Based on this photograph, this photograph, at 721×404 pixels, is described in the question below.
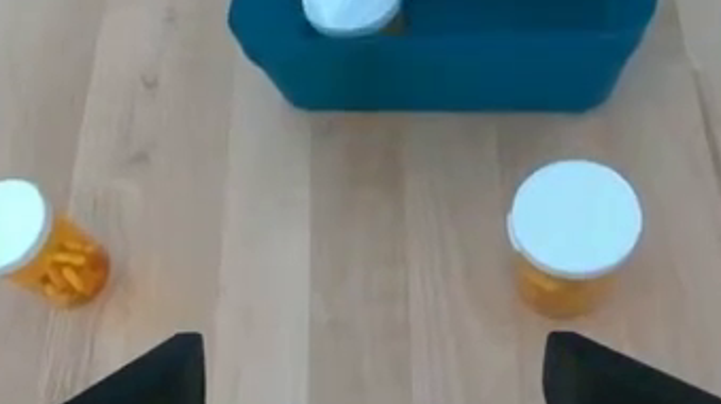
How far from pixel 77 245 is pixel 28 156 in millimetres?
102

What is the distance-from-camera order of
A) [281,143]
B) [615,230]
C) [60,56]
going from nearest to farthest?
[615,230] → [281,143] → [60,56]

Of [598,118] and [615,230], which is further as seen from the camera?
[598,118]

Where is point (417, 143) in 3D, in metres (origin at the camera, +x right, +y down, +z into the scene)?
(0.028, -0.029, 0.352)

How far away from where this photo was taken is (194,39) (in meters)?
0.411

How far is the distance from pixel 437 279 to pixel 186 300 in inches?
4.87

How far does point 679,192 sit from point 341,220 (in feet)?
0.506

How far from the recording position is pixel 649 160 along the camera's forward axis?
326mm

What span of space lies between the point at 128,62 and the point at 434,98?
19.2 centimetres

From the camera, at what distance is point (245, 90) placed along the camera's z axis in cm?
38.7

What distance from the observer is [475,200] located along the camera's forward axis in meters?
0.333

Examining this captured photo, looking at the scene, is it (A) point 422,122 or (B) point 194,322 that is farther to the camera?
(A) point 422,122

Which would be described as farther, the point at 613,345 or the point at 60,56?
the point at 60,56

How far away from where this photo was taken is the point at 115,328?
33.6cm

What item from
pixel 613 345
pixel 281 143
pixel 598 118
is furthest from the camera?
pixel 281 143

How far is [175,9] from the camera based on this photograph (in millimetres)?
425

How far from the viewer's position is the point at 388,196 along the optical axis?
342mm

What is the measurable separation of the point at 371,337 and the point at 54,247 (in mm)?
151

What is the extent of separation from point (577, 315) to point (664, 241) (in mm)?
52

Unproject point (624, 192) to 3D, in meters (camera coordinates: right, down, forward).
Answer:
(0.093, -0.003, 0.251)

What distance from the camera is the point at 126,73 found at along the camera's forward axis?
0.409 m

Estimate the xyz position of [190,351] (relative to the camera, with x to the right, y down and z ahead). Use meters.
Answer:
(-0.025, 0.022, 0.097)

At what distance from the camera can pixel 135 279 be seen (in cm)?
34.6
